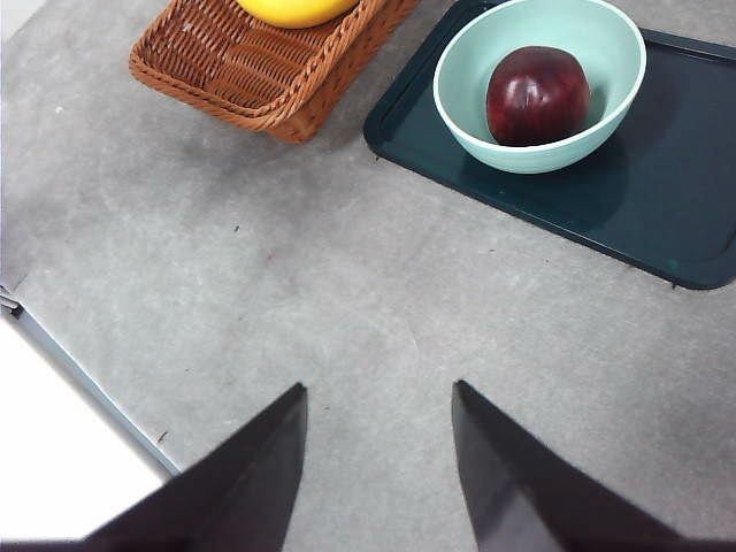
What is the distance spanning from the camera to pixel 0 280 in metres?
0.46

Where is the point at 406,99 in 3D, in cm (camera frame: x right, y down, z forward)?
(2.3, -13.7, 40.5)

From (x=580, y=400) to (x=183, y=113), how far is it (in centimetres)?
41.5

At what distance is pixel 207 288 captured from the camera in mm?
388

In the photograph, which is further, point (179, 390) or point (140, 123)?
point (140, 123)

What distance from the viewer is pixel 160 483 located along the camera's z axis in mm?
335

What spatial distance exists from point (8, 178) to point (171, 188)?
0.21m

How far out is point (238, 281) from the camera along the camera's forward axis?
38.2 centimetres

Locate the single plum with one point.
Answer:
[537,94]

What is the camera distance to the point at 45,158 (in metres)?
0.52

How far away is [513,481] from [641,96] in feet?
1.12

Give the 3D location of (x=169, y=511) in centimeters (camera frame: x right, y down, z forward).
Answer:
(-2.9, 3.3, 7.3)

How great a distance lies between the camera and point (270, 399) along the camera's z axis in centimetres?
33.4

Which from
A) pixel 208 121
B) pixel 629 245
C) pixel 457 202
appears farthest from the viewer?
pixel 208 121

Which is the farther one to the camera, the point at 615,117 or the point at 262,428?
the point at 615,117

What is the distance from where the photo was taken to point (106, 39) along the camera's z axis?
58.0 centimetres

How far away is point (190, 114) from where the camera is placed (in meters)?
0.48

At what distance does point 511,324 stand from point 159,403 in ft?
0.80
